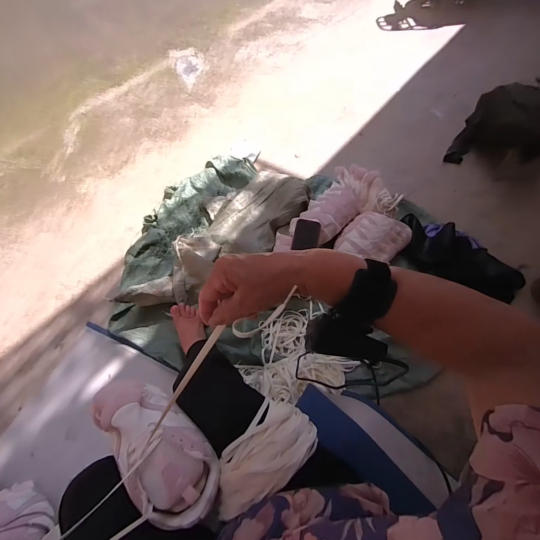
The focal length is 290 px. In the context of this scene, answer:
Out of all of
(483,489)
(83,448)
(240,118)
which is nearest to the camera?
(483,489)

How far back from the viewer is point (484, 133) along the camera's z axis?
4.237 ft

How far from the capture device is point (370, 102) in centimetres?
157.8

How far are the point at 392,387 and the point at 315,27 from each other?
2386 mm

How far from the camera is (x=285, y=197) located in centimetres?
103.0

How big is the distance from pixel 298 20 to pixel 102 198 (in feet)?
6.44

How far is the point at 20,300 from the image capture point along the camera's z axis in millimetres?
975

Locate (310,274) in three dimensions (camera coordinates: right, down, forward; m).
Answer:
(0.036, 0.004, 0.252)

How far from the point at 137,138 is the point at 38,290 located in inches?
34.08

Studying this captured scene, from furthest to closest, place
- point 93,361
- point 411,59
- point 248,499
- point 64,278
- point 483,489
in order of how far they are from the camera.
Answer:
point 411,59 → point 64,278 → point 93,361 → point 248,499 → point 483,489

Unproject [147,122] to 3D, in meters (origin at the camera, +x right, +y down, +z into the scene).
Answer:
(-0.643, -0.772, 1.504)

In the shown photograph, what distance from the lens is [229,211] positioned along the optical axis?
1.09m

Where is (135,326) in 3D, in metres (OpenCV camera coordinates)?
(-0.437, 0.185, 0.933)

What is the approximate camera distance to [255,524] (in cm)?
35.8

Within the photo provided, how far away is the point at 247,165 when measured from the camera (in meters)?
1.30

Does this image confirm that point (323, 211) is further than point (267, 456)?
Yes

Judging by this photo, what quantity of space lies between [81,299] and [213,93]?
1.32 meters

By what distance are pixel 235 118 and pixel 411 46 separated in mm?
1369

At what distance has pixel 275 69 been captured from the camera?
5.766 ft

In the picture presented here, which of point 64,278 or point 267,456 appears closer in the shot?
point 267,456

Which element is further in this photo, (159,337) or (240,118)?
(240,118)

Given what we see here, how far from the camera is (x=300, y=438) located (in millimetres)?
445

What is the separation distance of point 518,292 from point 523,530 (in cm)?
112.1
